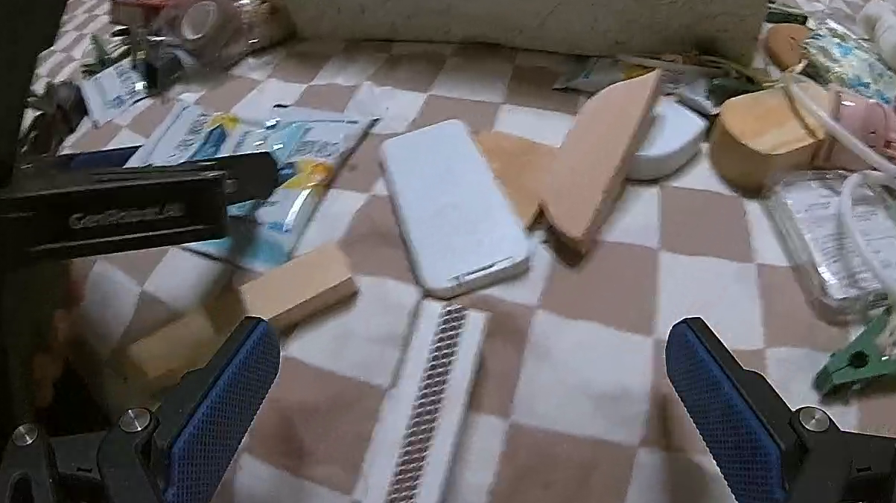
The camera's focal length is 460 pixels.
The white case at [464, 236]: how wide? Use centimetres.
3.9

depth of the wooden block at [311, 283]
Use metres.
0.145

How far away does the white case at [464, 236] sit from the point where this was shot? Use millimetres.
158

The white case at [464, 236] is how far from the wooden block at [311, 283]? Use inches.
2.2

